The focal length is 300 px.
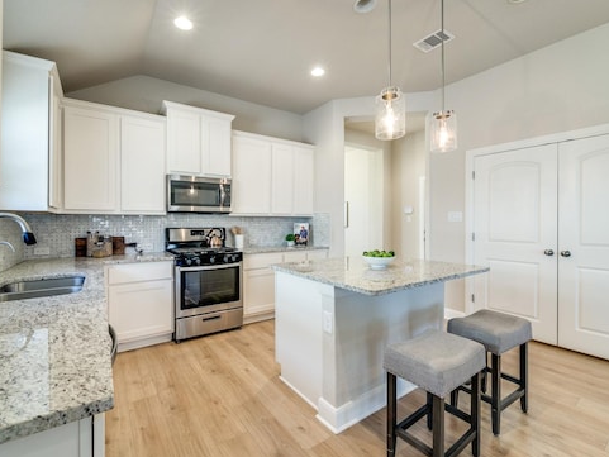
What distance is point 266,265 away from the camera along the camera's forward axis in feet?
11.8

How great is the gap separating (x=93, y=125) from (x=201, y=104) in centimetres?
136

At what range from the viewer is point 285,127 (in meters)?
4.51

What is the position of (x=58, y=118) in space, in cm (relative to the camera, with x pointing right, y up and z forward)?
(-212, 95, 245)

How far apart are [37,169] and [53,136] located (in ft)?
0.94

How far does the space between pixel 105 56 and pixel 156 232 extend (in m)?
1.78

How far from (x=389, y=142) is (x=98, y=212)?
4.89 m

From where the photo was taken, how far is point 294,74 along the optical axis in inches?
131

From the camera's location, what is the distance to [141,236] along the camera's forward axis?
10.8 feet

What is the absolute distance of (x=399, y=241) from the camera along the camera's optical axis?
18.7 ft

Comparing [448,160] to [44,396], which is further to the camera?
[448,160]

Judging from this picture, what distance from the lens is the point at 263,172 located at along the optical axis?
3.93 metres

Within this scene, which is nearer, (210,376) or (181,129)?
(210,376)

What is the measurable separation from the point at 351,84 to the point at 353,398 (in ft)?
10.8

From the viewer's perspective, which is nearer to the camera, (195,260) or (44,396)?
(44,396)

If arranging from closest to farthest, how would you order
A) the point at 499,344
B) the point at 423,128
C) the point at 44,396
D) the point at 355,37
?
1. the point at 44,396
2. the point at 499,344
3. the point at 355,37
4. the point at 423,128

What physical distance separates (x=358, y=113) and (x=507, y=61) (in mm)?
1617

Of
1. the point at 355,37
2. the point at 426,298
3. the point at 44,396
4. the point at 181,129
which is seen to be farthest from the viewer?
the point at 181,129

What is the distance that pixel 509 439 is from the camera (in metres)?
1.76

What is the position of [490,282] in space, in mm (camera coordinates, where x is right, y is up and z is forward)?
(2065, -609, 3418)

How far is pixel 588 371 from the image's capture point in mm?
2550

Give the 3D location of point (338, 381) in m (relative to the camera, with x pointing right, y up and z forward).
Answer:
(0.20, -0.93, 1.82)

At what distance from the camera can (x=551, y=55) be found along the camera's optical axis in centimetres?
294
